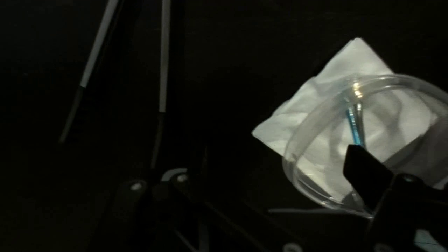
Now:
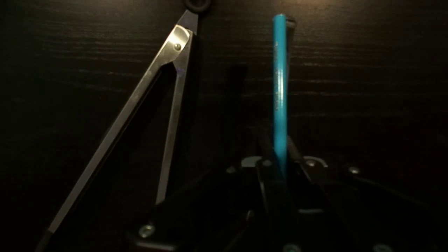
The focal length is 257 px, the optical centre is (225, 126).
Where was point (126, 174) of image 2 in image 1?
[131, 38]
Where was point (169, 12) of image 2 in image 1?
out of view
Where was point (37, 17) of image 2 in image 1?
out of view
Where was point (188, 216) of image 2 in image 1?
on the gripper
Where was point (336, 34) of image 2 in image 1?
out of view
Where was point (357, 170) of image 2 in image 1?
on the gripper
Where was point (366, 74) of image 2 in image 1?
out of view
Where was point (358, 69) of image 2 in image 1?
out of view
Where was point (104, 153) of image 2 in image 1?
[108, 18]
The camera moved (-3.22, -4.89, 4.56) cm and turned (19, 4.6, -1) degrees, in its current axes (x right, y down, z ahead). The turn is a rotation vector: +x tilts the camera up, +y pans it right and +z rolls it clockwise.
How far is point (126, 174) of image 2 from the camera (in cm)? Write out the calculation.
Match in image 1: (131, 38)
Lens distortion: small
Without the rotation = (131, 38) rotated by (-19, -4.6, 1) degrees = (114, 123)
Disparity in y = 123 - 174 = -51 px
Pixels from centre = 123 - 126 = -3 px
Depth = (focal length * move down - pixels from centre * move ahead) / disparity = (257 * (-4.89) - (-3) * 4.56) / (-51) = (-1256.73 - (-13.68)) / (-51) = -1243.05 / (-51) = 24.4 cm
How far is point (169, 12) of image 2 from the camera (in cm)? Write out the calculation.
Match in image 1: out of view, so can't triangulate
Depth ≈ 21.4 cm
